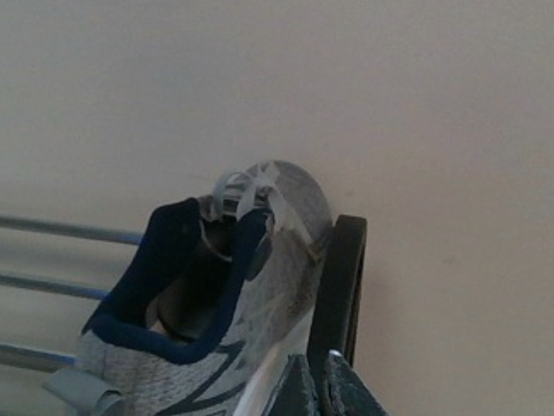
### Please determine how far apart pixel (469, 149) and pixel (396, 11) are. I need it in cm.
11.0cm

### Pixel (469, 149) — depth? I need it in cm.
46.9cm

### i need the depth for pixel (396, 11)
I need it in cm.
42.5cm

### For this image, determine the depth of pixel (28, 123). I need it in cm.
51.3cm

